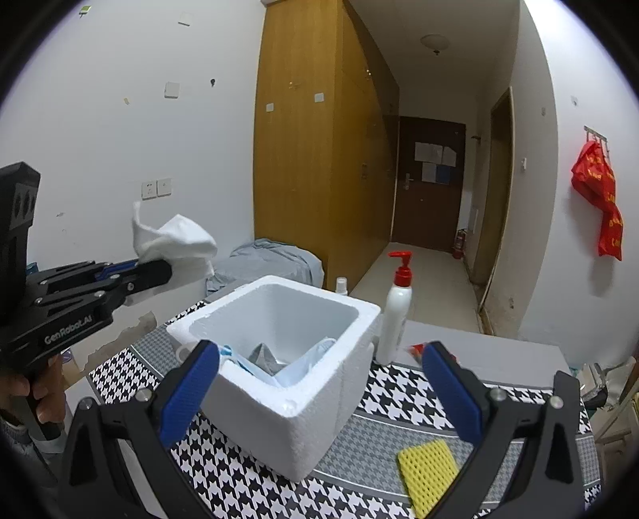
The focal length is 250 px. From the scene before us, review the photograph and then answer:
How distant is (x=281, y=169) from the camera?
1.468m

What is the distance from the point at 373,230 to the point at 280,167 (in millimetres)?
1430

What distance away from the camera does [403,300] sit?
35.7 centimetres

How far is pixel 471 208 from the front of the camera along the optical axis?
118.66 inches

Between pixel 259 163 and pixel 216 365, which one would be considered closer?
pixel 216 365

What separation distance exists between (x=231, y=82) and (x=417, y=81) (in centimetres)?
287.6

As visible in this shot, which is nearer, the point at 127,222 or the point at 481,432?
the point at 481,432

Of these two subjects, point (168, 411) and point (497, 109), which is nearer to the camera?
point (168, 411)

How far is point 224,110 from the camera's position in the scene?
1.159m

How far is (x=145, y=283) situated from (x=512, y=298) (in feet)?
5.756

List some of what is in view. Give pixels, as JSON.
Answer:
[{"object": "sponge", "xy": [428, 475]}]

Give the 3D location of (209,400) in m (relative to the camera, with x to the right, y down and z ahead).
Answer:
(-0.120, 0.139, 0.219)

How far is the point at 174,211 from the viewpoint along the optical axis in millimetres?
1083

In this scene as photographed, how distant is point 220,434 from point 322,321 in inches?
8.41

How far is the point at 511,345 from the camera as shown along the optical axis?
0.412 metres

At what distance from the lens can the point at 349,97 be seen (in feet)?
4.399

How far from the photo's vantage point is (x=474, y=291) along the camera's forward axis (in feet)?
7.526

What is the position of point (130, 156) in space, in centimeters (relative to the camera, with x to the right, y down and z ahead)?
(-85.2, -52.0, 76.1)
